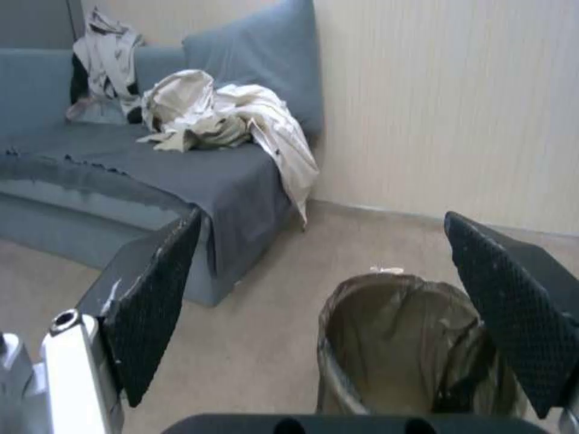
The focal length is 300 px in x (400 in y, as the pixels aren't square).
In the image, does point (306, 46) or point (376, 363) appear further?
point (306, 46)

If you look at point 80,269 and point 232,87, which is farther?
point 232,87

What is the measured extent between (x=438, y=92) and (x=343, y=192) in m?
0.50

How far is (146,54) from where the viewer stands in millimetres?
1436

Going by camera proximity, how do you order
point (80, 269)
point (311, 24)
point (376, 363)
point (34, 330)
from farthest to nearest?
point (311, 24) > point (80, 269) > point (34, 330) > point (376, 363)

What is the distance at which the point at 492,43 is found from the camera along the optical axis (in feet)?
3.58

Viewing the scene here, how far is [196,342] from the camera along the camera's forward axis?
76.7 centimetres

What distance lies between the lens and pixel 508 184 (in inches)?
47.00

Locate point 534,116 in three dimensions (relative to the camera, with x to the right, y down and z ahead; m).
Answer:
(0.903, -0.292, 1.111)

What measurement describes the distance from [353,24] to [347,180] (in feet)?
1.63

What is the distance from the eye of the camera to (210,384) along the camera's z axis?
667 mm

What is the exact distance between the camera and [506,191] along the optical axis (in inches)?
47.30

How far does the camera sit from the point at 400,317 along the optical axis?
504mm

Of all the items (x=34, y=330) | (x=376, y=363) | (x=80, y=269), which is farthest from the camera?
(x=80, y=269)

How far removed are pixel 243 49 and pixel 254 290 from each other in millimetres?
769

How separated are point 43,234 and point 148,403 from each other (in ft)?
2.66

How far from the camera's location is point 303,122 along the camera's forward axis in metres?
1.25

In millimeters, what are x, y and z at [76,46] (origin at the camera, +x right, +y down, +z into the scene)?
(-1125, -684, 1547)

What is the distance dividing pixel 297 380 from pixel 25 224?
1.14m

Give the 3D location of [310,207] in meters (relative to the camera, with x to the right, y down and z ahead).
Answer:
(0.093, -0.045, 1.409)

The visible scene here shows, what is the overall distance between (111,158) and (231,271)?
47.7cm

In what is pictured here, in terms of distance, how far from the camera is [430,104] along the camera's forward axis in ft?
3.95
